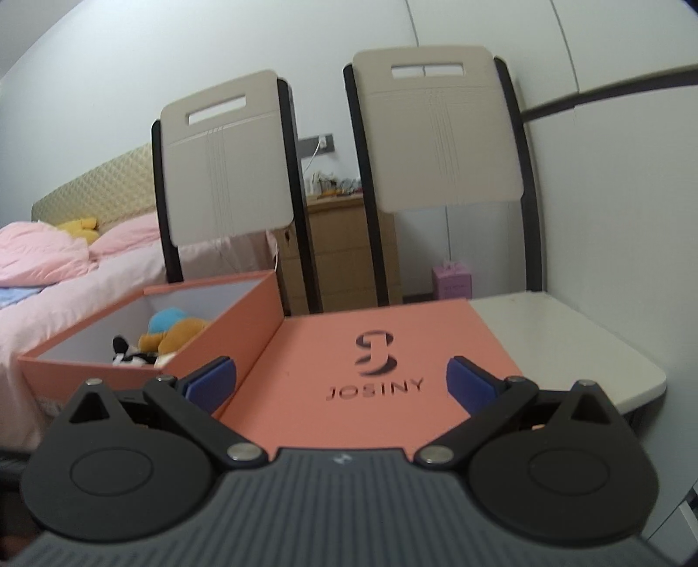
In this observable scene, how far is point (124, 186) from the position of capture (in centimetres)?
137.5

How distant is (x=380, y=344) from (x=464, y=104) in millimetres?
472

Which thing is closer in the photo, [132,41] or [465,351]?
[465,351]

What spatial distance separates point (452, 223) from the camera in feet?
4.50

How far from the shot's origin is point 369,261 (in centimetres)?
109.4

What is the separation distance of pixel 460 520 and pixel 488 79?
699mm

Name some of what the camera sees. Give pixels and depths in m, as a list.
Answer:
- orange-and-blue plush toy (175, 329): 0.428 m
- black-and-white panda plush (129, 356): 0.409 m
- white tabletop (563, 340): 0.370 m

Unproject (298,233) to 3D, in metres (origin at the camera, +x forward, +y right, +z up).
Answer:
(0.606, -0.078, 0.090)

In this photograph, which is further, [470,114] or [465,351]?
[470,114]

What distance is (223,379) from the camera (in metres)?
0.11

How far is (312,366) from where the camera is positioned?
0.37 metres

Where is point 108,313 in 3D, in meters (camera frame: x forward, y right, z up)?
(0.471, -0.412, -0.057)

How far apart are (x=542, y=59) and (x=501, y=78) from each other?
119 millimetres

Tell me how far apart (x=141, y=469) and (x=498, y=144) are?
66.0 centimetres

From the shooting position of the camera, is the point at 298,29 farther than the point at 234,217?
Yes

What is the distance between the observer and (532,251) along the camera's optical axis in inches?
22.12

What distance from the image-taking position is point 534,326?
0.43 metres

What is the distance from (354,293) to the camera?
1131mm
